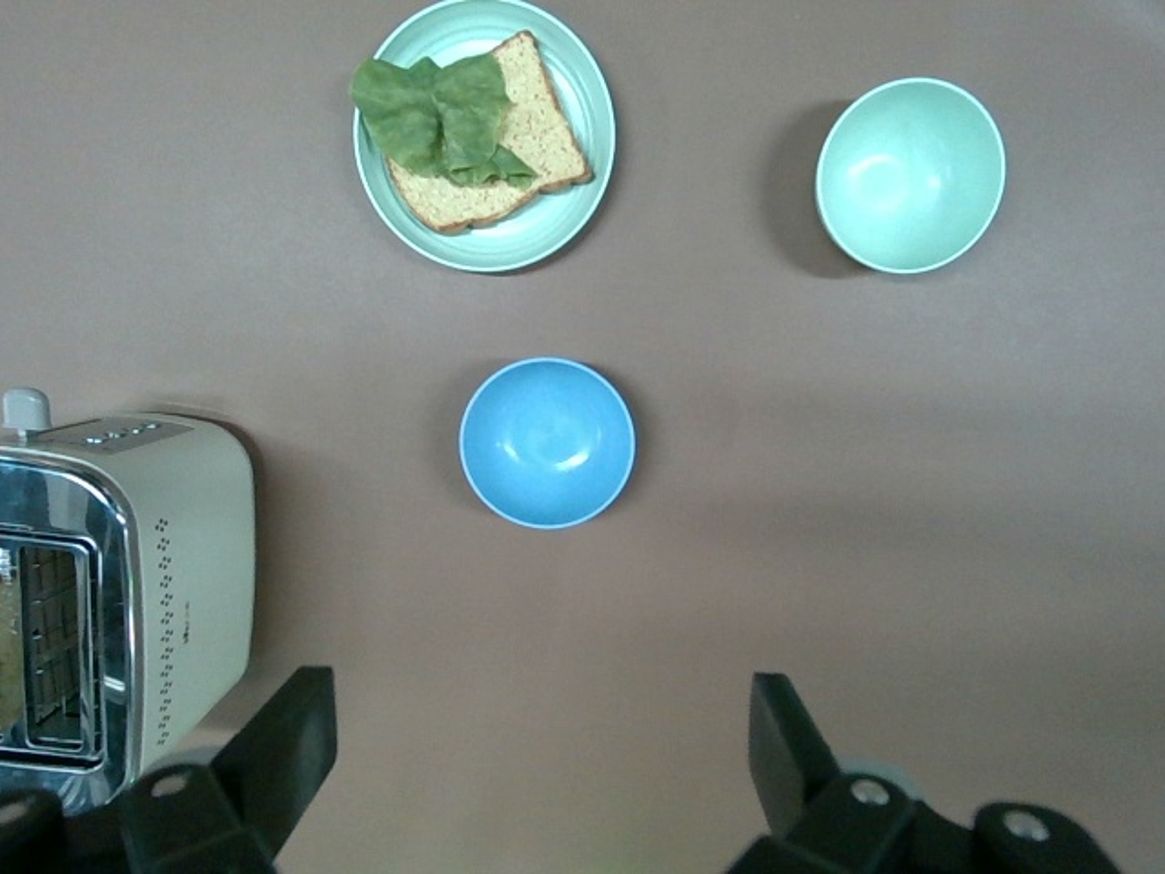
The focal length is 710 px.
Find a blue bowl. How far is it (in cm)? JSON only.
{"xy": [548, 432], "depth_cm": 59.3}
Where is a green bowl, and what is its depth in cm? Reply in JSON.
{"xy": [912, 162], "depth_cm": 54.3}
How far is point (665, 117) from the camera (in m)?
0.553
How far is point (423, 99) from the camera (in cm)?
51.9
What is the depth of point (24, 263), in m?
0.582
